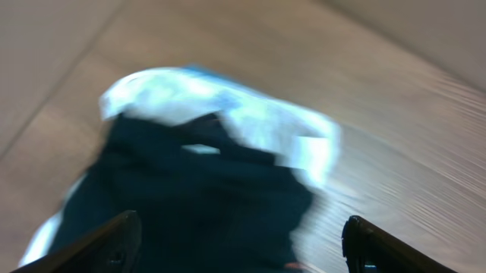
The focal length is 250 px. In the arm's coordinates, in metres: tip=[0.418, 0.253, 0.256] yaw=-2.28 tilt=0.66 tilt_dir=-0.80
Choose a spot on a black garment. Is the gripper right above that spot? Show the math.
Black garment: at (220, 204)
Where the gripper would land: (229, 199)
Offset right in the image ≈ -0.010 m
Offset up in the image ≈ -0.005 m
Image right, in the arm's axes = (cos(yaw), sin(yaw)) = (cos(-2.28), sin(-2.28)) = (-0.651, -0.759)
Image up, in the arm's axes = (-sin(yaw), cos(yaw)) = (0.759, -0.651)
Move = offset right * image right + offset up * image up = -0.010 * (-0.651, -0.759) + (-0.005) * (0.759, -0.651) = (0.003, 0.011) m
Goal = tip + move = (0.418, 0.253) + (0.003, 0.011) = (0.421, 0.264) m
Distance to move = sqrt(0.003^2 + 0.011^2) = 0.011 m
Lined up (within 0.02 m)? 0.011 < 0.02, so yes
